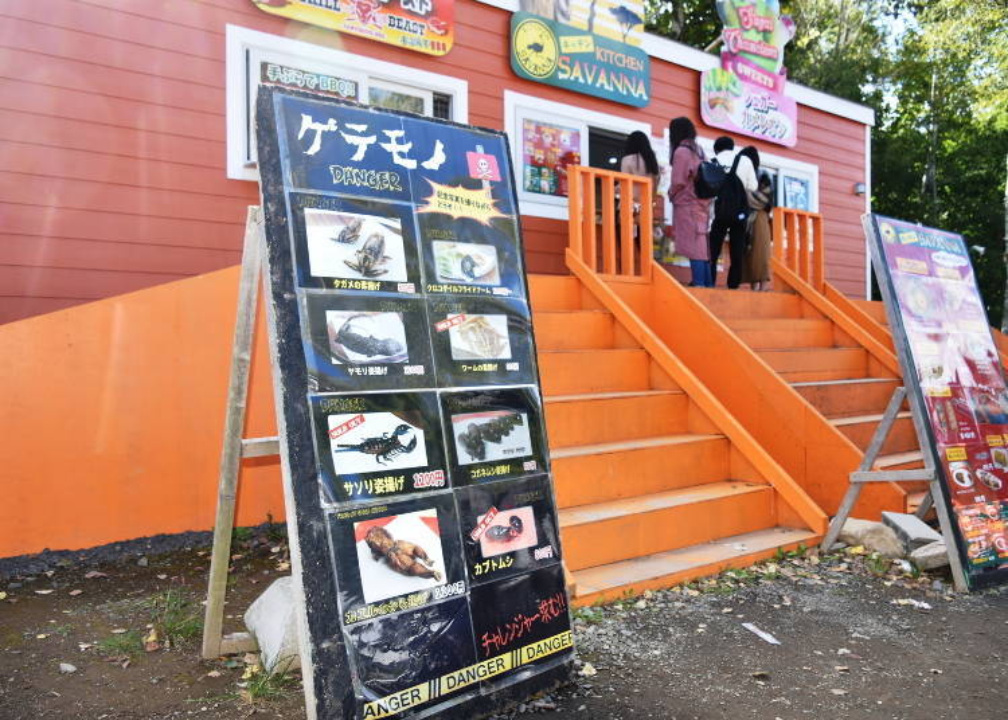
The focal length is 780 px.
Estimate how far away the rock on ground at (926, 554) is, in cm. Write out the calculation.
Edge pixels: (909, 557), (948, 557)
Physical size ≈ 23.3 cm
Apparent size = 948 − 909 = 39 px
Depth = focal length × physical size / apparent size = 780 × 23.3 / 39 = 466.0 cm
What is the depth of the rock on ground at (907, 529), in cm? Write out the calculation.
Edge pixels: (881, 513), (941, 539)
Physical size ≈ 40.9 cm
Apparent size = √((941 − 881)² + (539 − 513)²) = 65 px
Depth = focal length × physical size / apparent size = 780 × 40.9 / 65 = 490.8 cm
